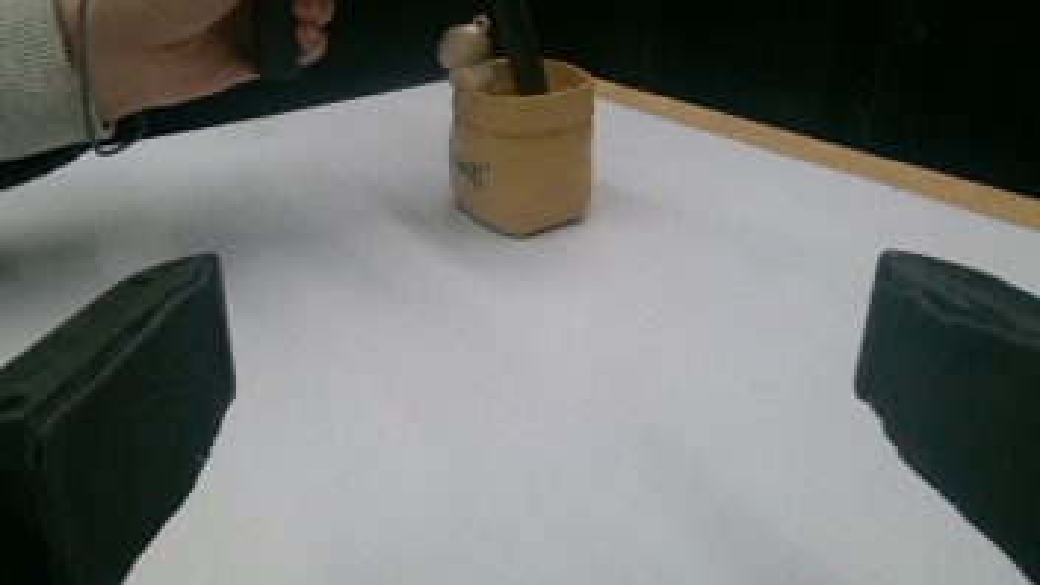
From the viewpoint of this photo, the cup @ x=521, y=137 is 31.6 centimeters away.
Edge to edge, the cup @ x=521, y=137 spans 7.4 centimeters.
